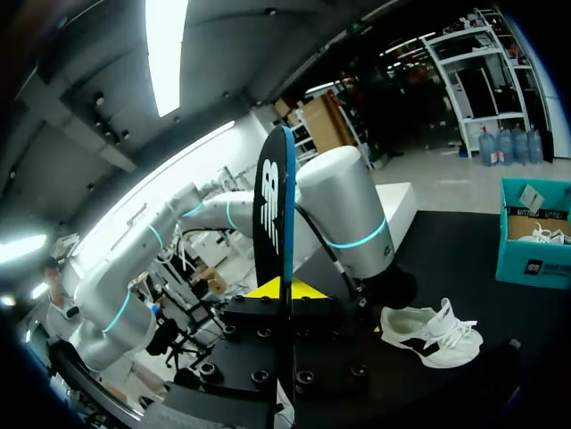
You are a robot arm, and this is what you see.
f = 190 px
(1) Guess how far the surface at x=191, y=121 is from the lens. Give it in cm. Just the number.
Solution: 397
(2) Estimate how far from the lens the surface at x=158, y=142 is. Give it in cm. Just the number.
Solution: 365
(3) How far off is the surface at x=298, y=133 from whoever took this picture? Give it in cm. Just the number.
Solution: 475
(4) Estimate the camera's range to the surface at x=356, y=164. Give it in cm. Just the number.
Solution: 21
(5) I need to know which of the surface at x=185, y=171 and the surface at x=355, y=103 is farther from the camera.
Solution: surface at x=185, y=171
(6) Estimate the real-world distance between the surface at x=185, y=171 and the surface at x=298, y=133. Give it in cm. Just the number.
Solution: 305
(7) I want to know how far the surface at x=409, y=79 is from the camera. Give it in cm. Just the number.
Solution: 219
